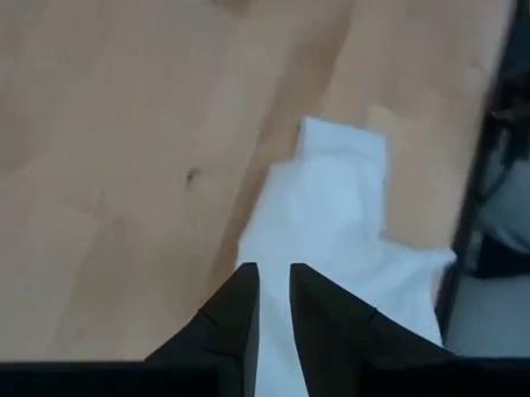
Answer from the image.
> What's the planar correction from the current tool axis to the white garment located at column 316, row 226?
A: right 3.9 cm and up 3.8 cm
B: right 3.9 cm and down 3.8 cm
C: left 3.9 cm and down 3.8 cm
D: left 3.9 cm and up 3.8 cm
B
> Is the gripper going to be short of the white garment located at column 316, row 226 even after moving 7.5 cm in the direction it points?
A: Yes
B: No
A
